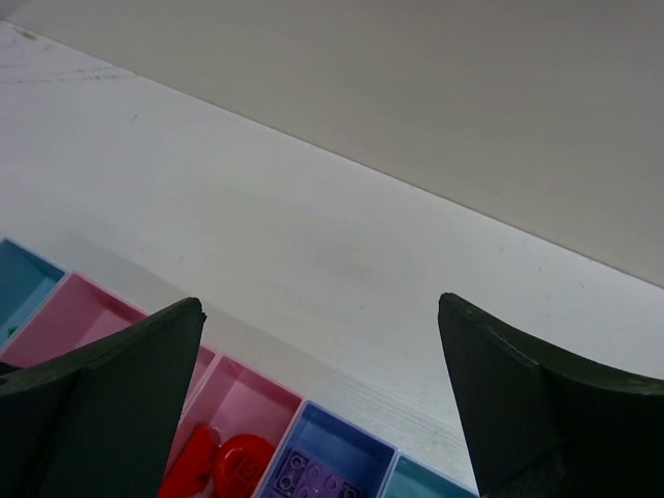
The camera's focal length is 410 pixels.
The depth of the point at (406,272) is 42.5 cm.
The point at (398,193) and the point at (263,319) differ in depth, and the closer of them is the point at (263,319).
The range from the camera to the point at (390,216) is 45.5 cm.
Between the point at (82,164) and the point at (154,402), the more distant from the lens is the point at (82,164).
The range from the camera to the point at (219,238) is 43.7 cm.
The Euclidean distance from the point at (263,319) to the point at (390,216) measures 17.7 cm.
